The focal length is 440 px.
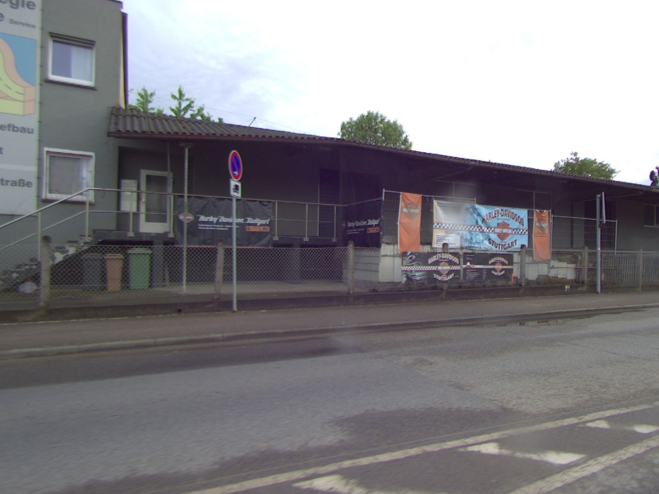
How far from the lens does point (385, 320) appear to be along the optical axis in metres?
8.75

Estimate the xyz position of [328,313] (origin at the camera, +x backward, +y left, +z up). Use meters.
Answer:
(-9.24, 0.01, -1.33)

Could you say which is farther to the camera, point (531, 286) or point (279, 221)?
point (279, 221)

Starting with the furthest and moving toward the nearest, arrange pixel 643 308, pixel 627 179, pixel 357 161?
pixel 627 179
pixel 357 161
pixel 643 308

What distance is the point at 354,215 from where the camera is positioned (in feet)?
44.8

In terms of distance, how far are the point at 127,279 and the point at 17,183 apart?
4.00 m

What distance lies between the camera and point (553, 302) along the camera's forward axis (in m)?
11.4

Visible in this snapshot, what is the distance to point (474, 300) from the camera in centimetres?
1155

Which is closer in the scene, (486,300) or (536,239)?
(486,300)

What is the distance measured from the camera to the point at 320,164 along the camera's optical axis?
16.4 m

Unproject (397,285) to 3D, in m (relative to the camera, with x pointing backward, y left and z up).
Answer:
(-12.76, -1.99, -1.08)

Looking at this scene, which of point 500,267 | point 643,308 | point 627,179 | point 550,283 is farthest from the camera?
point 627,179

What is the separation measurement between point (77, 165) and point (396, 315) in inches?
404

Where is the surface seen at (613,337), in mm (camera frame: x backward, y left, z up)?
(-7228, -4858, -1499)

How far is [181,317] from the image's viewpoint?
860 cm

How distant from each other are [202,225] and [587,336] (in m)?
10.0

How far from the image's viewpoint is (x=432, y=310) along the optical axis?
393 inches

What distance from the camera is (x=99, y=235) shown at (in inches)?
471

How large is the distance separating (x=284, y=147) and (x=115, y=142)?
5.15m

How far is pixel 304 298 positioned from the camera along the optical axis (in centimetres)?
1036

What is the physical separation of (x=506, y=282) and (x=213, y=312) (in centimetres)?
873

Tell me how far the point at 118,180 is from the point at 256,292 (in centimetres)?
605

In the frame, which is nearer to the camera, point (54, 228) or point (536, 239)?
point (54, 228)
